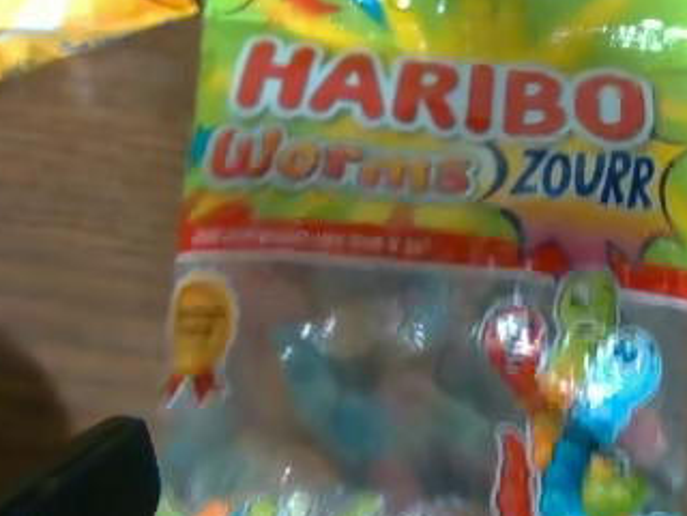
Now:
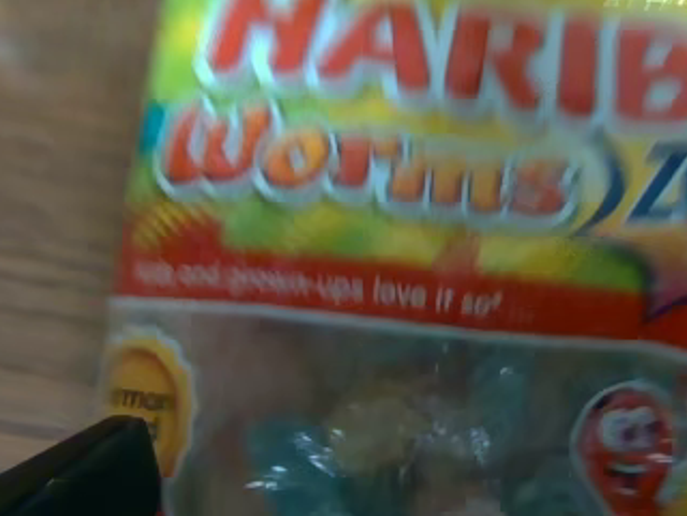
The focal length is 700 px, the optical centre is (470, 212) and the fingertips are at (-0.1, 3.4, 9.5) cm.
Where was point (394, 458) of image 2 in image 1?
[364, 346]
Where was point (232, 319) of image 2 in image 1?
[258, 262]
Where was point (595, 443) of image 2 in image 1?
[494, 336]
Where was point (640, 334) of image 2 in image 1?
[518, 264]
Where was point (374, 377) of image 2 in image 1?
[350, 295]
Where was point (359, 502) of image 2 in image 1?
[342, 375]
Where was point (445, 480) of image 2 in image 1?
[397, 359]
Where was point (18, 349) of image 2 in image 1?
[105, 295]
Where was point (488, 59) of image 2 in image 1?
[421, 95]
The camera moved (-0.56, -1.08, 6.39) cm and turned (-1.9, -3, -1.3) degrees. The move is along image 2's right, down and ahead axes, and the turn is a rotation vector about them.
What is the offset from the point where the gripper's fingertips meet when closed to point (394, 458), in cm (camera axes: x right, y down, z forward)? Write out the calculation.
Match in image 1: (364, 346)
Lens distortion: small
With the camera's turn undone = (364, 346) rotated by (1.9, 3, 1.3) degrees = (399, 319)
Disparity in y = 319 - 458 = -139 px
Pixels from centre = 319 - 212 = 107 px
Depth = (focal length · move down - pixels from centre · move ahead) / disparity = (700 · (-1.08) - 107 · 6.39) / (-139) = (-756 - 683.73) / (-139) = -1439.73 / (-139) = 10.4 cm
Right of the camera = (x - centre x) · depth / focal length = (394 - 470) · 10.4 / 700 = -1.1 cm
Down from the camera = (y - centre y) · depth / focal length = (458 - 212) · 10.4 / 700 = 3.7 cm
Offset = (right, down, depth) - fingertips = (-1.1, 3.7, 10.4) - (-0.1, 3.4, 9.5) = (-1.0, 0.3, 0.9) cm
If I closed now, would that point be between the fingertips? maybe
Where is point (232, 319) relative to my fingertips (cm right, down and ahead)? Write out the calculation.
Match in image 1: (258, 262)
Lens distortion: small
With the camera's turn undone = (258, 262) rotated by (1.9, 3, 1.3) degrees = (297, 234)
Disparity in y = 234 - 319 = -85 px
Pixels from centre = 234 - 212 = 22 px
Depth = (focal length · move down - pixels from centre · move ahead) / disparity = (700 · (-1.08) - 22 · 6.39) / (-85) = (-756 - 140.58) / (-85) = -896.58 / (-85) = 10.5 cm
Right of the camera = (x - centre x) · depth / focal length = (232 - 470) · 10.5 / 700 = -3.6 cm
Down from the camera = (y - centre y) · depth / focal length = (319 - 212) · 10.5 / 700 = 1.6 cm
Offset = (right, down, depth) - fingertips = (-3.6, 1.6, 10.5) - (-0.1, 3.4, 9.5) = (-3.5, -1.8, 1.0) cm
If I closed now, would that point be between the fingertips? no
